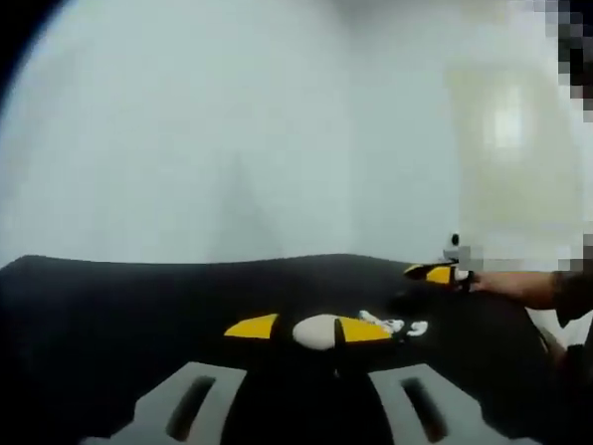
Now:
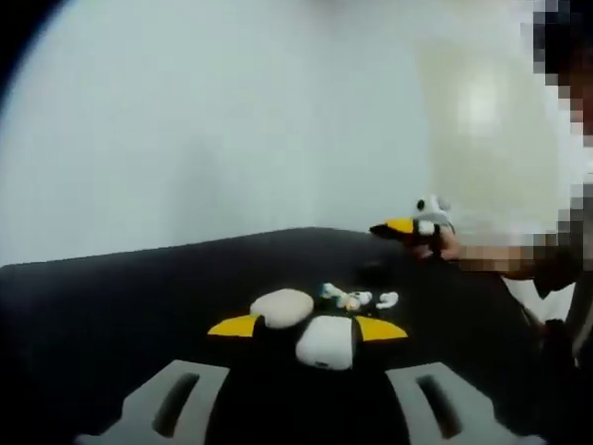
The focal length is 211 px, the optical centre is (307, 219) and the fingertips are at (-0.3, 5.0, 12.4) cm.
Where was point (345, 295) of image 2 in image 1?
[379, 322]
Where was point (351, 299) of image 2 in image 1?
[385, 326]
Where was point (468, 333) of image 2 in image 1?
[488, 359]
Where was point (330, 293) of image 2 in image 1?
[366, 319]
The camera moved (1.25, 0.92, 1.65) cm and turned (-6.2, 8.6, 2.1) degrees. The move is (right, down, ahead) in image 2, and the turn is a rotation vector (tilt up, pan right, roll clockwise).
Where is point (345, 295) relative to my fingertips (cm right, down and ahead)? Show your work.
Same point in image 1: (379, 322)
Lens distortion: too large to triangulate
Estimated depth ≈ 22.1 cm
Right of the camera ≈ 4.2 cm
Down from the camera ≈ 8.3 cm
From the fingertips = (right, down, depth) - fingertips = (4.2, 8.3, 22.1) - (-0.3, 5.0, 12.4) = (4.5, 3.3, 9.7) cm
Is that point where the fingertips would close? no
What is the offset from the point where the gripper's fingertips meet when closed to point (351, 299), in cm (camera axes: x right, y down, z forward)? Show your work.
Same point in image 1: (385, 326)
Lens distortion: too large to triangulate
Estimated depth ≈ 22.1 cm
Right of the camera ≈ 4.9 cm
Down from the camera ≈ 8.9 cm
From the fingertips = (right, down, depth) - fingertips = (4.9, 8.9, 22.1) - (-0.3, 5.0, 12.4) = (5.2, 3.9, 9.7) cm
Is that point where the fingertips would close? no
